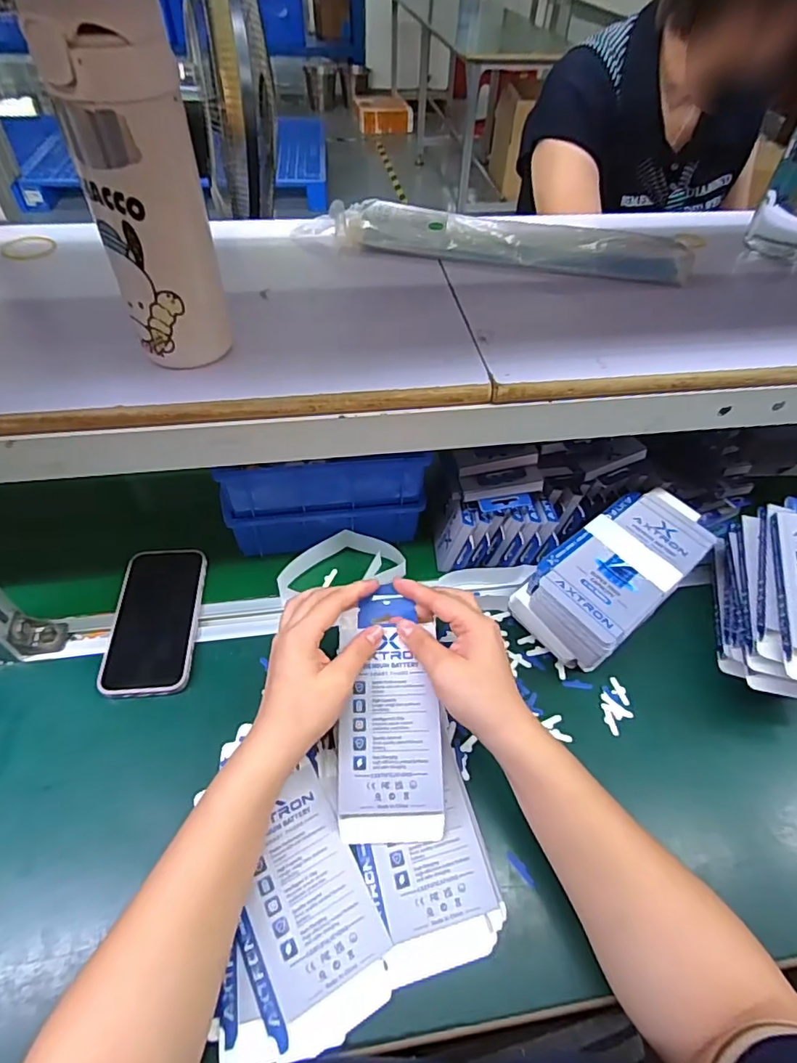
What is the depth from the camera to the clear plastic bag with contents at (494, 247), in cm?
52.1
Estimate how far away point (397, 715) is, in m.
0.412
